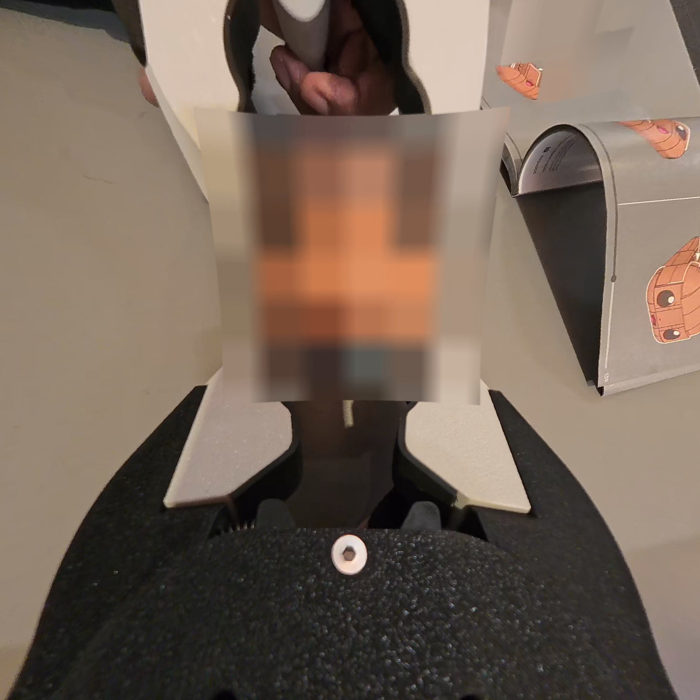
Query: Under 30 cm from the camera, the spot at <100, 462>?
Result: yes
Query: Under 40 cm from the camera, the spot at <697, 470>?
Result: yes
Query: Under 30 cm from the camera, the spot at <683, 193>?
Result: yes
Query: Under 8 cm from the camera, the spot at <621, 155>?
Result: no
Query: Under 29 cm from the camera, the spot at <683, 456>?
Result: yes
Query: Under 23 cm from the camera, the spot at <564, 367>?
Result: yes
